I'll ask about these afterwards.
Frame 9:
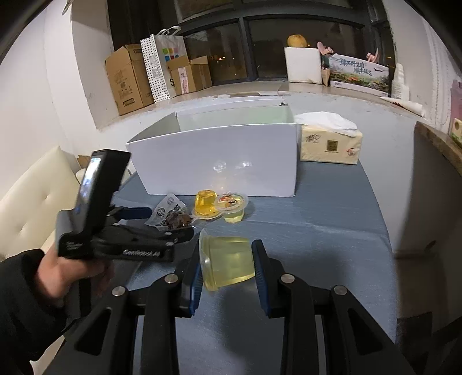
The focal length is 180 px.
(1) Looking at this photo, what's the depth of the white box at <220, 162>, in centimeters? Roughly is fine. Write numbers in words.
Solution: twenty-six centimetres
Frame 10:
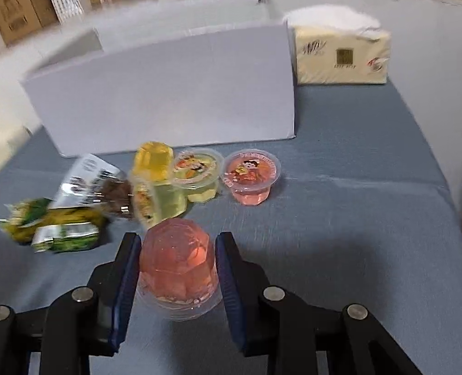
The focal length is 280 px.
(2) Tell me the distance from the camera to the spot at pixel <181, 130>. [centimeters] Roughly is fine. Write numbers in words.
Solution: twenty-eight centimetres
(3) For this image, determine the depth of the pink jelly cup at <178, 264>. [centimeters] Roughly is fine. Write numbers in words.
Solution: eleven centimetres
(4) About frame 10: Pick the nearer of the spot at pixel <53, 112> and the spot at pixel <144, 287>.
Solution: the spot at pixel <144, 287>
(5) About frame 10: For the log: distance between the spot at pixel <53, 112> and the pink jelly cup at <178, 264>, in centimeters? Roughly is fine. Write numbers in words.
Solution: twenty-six centimetres
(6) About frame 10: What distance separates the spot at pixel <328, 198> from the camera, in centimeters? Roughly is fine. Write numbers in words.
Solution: twenty-two centimetres
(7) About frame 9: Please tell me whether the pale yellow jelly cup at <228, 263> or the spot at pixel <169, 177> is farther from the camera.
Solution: the spot at pixel <169, 177>
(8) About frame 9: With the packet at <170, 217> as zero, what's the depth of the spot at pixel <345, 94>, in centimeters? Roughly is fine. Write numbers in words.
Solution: twelve centimetres
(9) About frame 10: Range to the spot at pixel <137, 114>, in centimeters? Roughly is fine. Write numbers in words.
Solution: twenty-six centimetres
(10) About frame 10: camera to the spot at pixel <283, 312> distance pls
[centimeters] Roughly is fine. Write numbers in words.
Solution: seven centimetres
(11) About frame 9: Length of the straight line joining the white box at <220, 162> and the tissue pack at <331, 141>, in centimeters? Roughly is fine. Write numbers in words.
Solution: twenty-three centimetres
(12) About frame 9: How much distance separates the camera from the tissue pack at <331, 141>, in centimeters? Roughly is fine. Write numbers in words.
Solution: thirty centimetres
